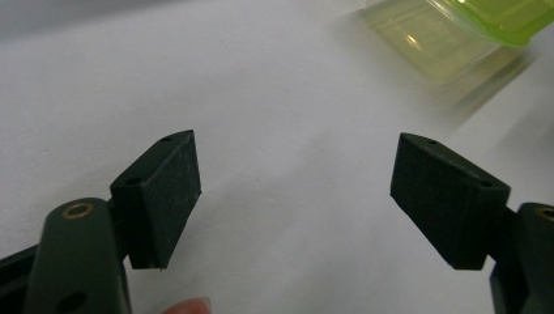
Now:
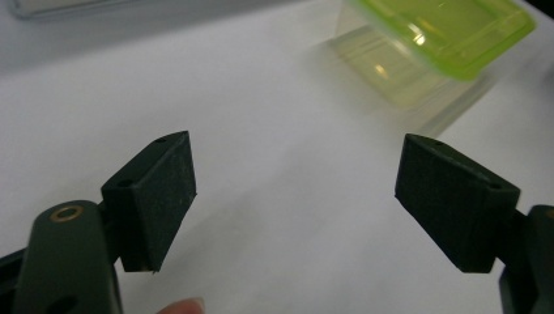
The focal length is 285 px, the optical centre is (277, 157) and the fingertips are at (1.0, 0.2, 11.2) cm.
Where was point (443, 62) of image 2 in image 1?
[493, 26]
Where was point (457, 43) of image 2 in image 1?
[508, 9]
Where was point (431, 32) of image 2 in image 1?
out of view
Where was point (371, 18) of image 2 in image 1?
out of view
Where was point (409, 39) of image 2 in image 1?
[453, 4]
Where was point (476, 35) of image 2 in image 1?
[525, 2]
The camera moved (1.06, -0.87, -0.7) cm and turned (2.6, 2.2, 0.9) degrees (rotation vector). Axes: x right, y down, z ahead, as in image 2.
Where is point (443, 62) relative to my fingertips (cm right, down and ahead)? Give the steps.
In image 1: (493, 26)
Lens distortion: small
Corrected for the turn = (493, 26) rotated by (-2.6, -2.2, -0.9) degrees = (470, 42)
Parallax in x = 470 - 443 = 27 px
Pixels from centre = 470 - 277 = 193 px
Depth = (focal length · move right - pixels from centre · move ahead) / parallax = (285 · 1.06 - 193 · (-0.7)) / 27 = (302.1 - (-135.1)) / 27 = 437.2 / 27 = 16.2 cm
Right of the camera ≈ 9.6 cm
Down from the camera ≈ -5.5 cm
Offset = (right, down, depth) - fingertips = (9.6, -5.5, 16.2) - (1.0, 0.2, 11.2) = (8.6, -5.7, 5.0) cm
Would the fingertips close on that exact spot? no
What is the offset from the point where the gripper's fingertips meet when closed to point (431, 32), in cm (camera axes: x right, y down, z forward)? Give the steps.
In image 1: out of view, so can't triangulate
Depth by eye ≈ 17.5 cm
Right of the camera ≈ 9.6 cm
Down from the camera ≈ -7.8 cm
Offset = (right, down, depth) - fingertips = (9.6, -7.8, 17.5) - (1.0, 0.2, 11.2) = (8.6, -8.0, 6.3) cm
Would the fingertips close on that exact spot? no
